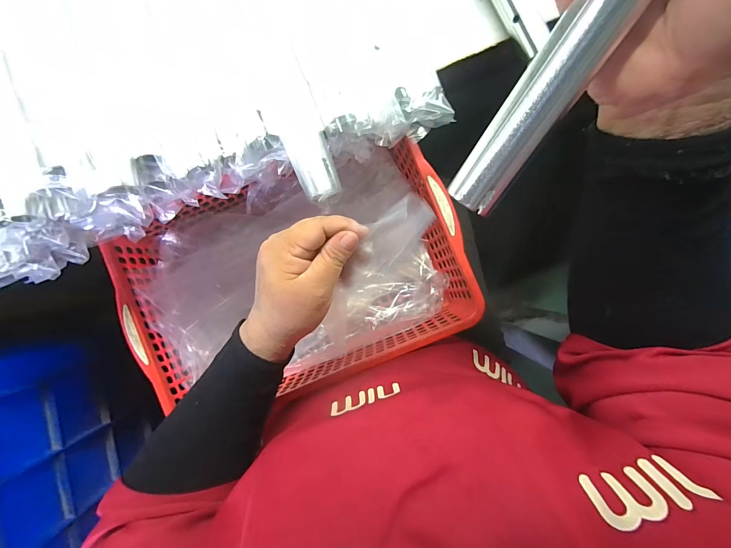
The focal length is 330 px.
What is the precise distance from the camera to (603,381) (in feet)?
0.81

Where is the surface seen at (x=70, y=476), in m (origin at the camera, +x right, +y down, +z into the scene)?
(-0.440, 0.302, 0.489)

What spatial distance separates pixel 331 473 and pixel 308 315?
4.31 inches

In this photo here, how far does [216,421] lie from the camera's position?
0.27 metres

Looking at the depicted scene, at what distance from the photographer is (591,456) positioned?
18.6 cm

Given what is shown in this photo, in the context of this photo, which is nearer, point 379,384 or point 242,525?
point 242,525

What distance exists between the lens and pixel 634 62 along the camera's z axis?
0.15 meters

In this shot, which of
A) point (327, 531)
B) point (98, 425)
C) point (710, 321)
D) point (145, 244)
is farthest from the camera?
point (98, 425)

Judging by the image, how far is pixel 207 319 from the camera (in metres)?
0.42

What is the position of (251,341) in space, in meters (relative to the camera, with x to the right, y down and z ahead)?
(-0.088, 0.052, 0.255)

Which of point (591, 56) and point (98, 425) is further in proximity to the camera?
point (98, 425)

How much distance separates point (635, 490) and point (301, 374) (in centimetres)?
32.9

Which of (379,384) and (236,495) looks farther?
(379,384)

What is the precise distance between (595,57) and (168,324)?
1.492 ft

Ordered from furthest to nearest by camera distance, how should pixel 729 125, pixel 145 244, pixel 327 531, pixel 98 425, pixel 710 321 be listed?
pixel 98 425
pixel 145 244
pixel 710 321
pixel 327 531
pixel 729 125

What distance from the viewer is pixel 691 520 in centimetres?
14.6

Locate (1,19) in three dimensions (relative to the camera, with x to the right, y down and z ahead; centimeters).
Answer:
(-29.4, -20.6, 26.5)

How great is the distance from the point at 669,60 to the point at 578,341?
20.8cm

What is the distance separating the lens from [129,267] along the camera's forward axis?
389 mm

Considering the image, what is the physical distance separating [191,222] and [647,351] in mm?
490

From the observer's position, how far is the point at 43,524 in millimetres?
444

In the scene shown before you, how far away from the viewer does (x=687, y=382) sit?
0.21 metres

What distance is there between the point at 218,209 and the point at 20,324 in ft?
1.74
